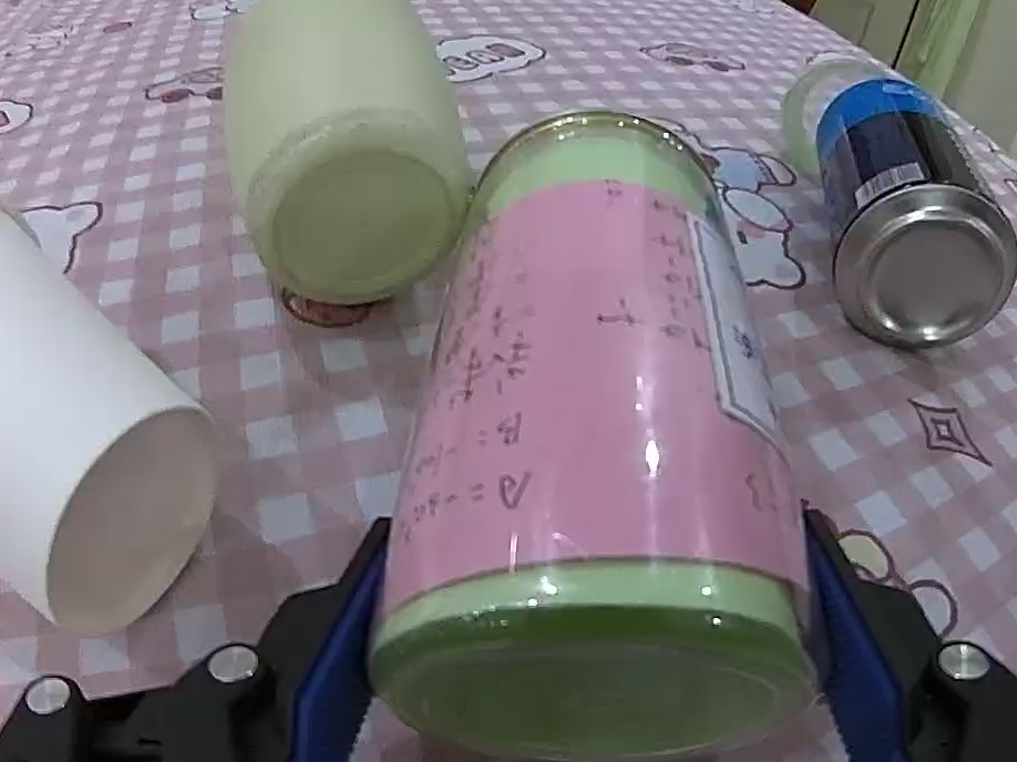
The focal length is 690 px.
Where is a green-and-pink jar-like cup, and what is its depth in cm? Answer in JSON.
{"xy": [589, 453], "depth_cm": 8.5}
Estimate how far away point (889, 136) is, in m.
0.220
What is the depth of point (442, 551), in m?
0.081
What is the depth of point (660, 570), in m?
0.074
